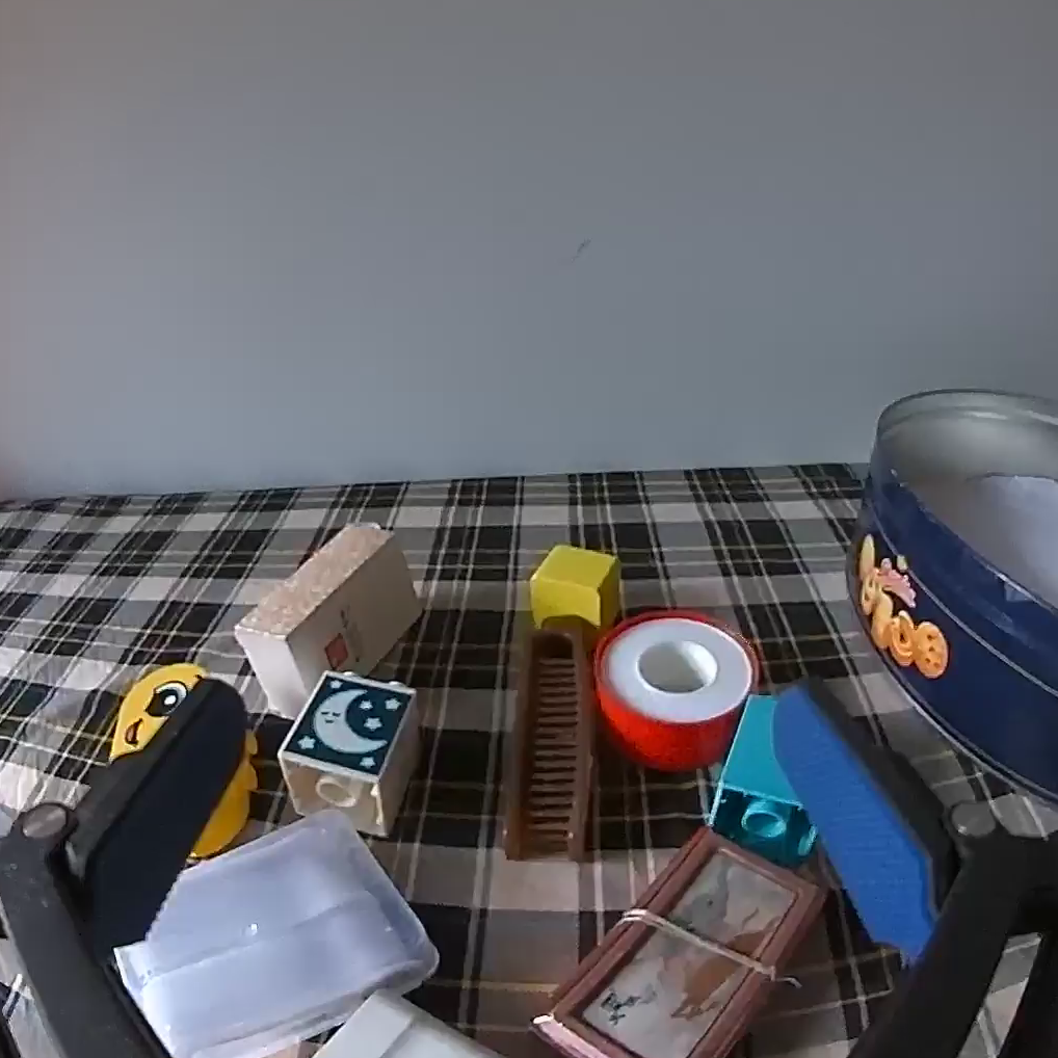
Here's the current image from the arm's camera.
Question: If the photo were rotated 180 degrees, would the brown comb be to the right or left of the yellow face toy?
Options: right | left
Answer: left

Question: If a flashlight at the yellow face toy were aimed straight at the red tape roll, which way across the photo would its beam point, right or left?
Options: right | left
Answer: right

